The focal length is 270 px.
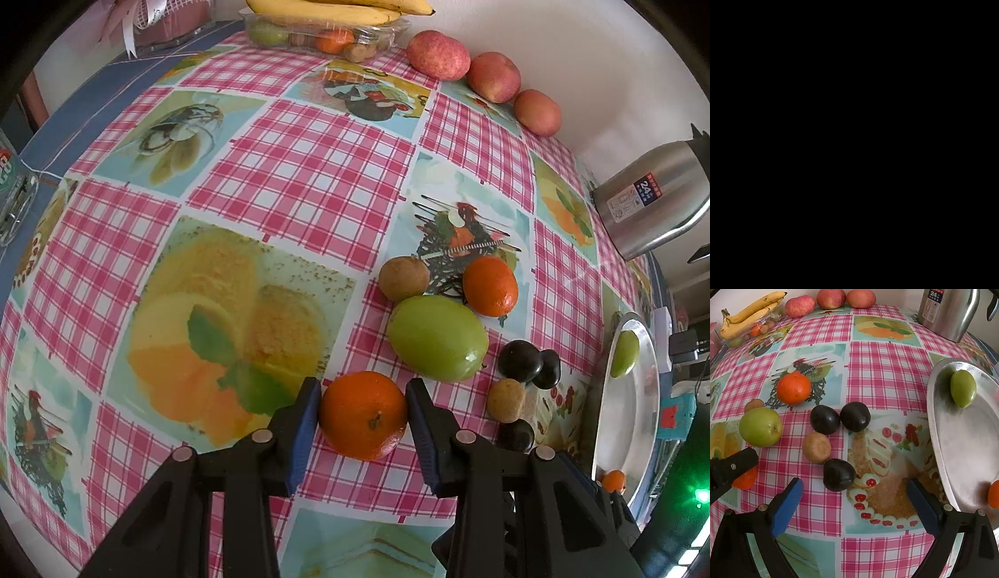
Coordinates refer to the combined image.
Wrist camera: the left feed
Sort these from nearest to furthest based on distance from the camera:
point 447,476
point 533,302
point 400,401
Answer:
point 447,476, point 400,401, point 533,302

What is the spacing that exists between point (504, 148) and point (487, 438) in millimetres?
266

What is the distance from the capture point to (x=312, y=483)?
11.6 cm

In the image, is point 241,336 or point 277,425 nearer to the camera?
point 277,425

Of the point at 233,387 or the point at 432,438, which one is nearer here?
the point at 432,438

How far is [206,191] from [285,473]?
15.8 cm

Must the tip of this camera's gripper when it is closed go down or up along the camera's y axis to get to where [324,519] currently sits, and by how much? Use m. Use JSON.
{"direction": "down", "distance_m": 0.072}

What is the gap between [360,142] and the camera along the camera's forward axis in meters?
0.172

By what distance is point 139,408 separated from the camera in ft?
0.334

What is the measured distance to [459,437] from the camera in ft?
0.247

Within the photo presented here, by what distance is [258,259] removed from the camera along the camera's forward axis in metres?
0.136

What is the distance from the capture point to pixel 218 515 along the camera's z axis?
9.6 cm

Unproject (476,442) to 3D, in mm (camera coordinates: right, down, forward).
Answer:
(36, 40, 72)

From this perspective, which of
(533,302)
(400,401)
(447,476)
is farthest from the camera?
(533,302)

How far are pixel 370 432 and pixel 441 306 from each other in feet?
0.204

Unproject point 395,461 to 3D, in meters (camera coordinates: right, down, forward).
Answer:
(0.019, 0.078, 0.128)

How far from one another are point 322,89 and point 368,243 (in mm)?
162

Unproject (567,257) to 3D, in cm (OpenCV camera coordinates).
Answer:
(20.1, -5.3, 20.4)

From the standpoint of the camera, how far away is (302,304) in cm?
13.7

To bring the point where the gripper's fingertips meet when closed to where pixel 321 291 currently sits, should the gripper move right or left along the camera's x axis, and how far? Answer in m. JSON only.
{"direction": "left", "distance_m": 0.019}

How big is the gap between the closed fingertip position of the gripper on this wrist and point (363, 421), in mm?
32

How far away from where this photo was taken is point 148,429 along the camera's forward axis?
0.101 meters

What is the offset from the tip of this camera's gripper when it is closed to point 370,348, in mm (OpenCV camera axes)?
(6, -16, 10)

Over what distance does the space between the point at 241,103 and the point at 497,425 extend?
1.004 ft

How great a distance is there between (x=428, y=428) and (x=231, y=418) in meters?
0.092

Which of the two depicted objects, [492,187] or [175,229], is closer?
[175,229]

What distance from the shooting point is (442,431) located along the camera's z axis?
0.081 metres
